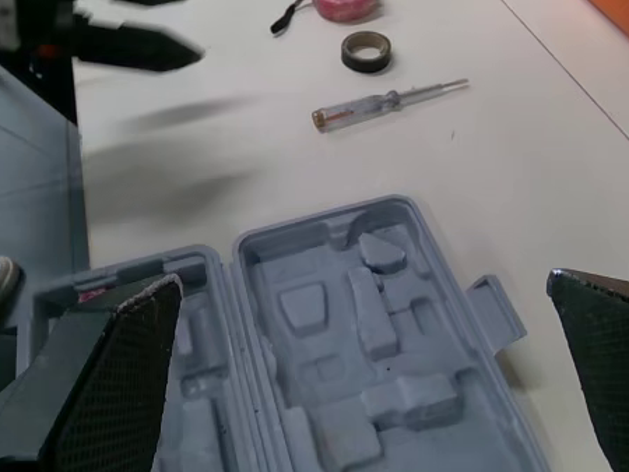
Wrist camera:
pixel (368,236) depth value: 35.2 cm
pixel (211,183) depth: 39.7 cm
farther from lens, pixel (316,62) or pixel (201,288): Pixel (316,62)
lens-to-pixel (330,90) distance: 45.2 cm
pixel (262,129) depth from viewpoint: 42.7 cm
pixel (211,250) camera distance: 33.8 cm
